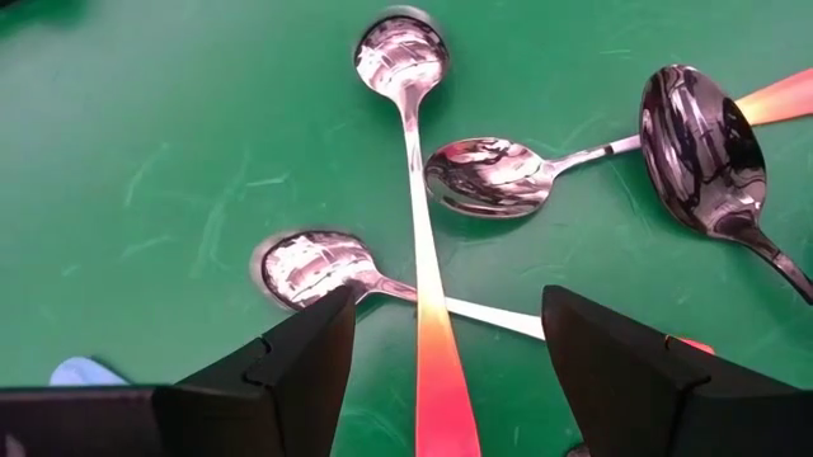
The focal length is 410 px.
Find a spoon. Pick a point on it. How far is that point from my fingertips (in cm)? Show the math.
Where the fingertips would meet: pixel (448, 304), depth: about 11.0 cm
Spoon: pixel (701, 150), depth: about 13.8 cm
Ahead = object depth - fingertip depth = 13.8 - 11.0 = 2.8 cm
Right of the fingertips: about 8.8 cm
Down from the fingertips: about -4.7 cm
Distance = sqrt(ahead^2 + right^2 + down^2) = sqrt(2.8^2 + 8.8^2 + (-4.7)^2) = 10.4 cm
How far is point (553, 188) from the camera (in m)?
0.16
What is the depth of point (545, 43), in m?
0.18
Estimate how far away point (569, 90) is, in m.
0.17
